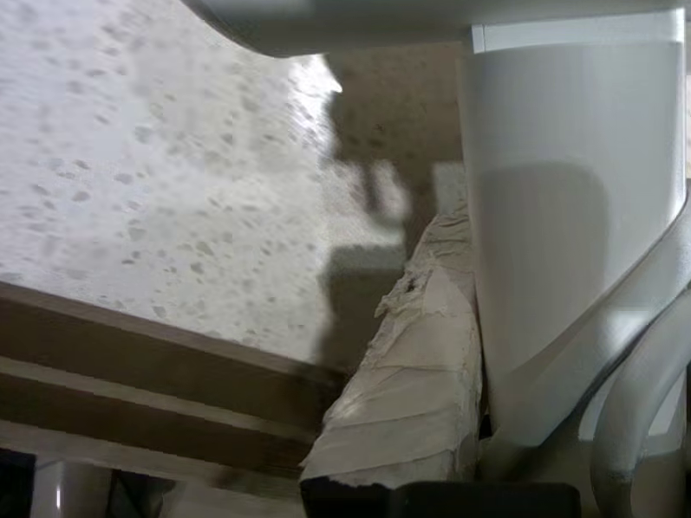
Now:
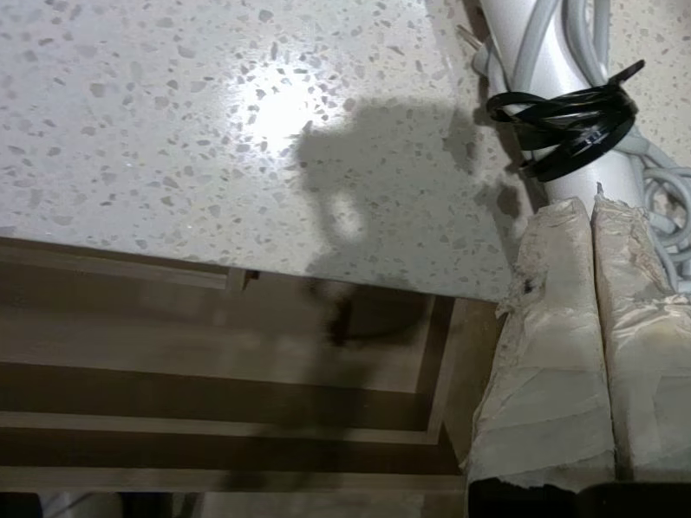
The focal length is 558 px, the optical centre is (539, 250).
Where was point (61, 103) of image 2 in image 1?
[99, 144]
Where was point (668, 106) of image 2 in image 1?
out of view
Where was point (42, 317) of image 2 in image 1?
hidden
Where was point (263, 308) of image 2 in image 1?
hidden
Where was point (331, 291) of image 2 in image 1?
hidden
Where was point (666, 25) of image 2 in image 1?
out of view
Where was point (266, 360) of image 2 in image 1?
hidden
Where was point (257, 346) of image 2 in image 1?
hidden
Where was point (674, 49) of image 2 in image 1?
out of view
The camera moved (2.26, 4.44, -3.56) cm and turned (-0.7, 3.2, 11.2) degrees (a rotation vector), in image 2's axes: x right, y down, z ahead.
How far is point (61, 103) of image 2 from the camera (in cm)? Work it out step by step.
Same point in image 1: (99, 144)
Lens distortion: too large to triangulate
Depth ≈ 19.1 cm
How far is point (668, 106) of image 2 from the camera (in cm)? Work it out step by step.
Same point in image 1: out of view, so can't triangulate
Depth ≈ 27.7 cm
